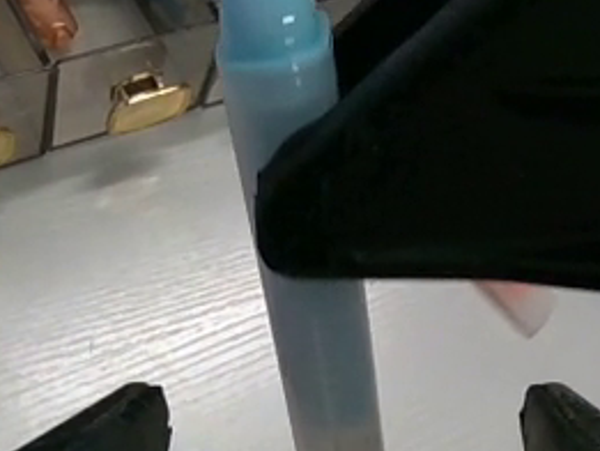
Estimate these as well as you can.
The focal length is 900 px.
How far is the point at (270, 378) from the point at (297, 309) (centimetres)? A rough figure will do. Roughly 28 centimetres in a straight line.
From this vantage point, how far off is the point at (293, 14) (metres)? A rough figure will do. The camera is 0.11 metres from the point at (293, 14).
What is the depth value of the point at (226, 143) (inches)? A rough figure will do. I'd say 18 inches.
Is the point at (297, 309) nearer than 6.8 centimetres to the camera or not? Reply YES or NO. NO.
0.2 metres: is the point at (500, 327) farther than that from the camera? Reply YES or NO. YES.
